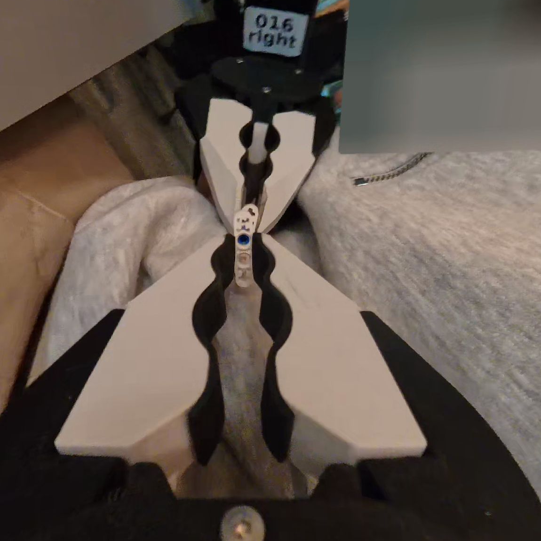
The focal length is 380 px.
From where the picture was taken, the spot at [79, 27] is about 23.3 cm away.
From the viewpoint of this photo, the spot at [204, 13] is 307.8 cm away.
Between the spot at [130, 327] and the spot at [335, 443], the more distant from the lens is the spot at [130, 327].
Relative to the camera, the spot at [390, 375] sits at a depth of 7.9 cm.
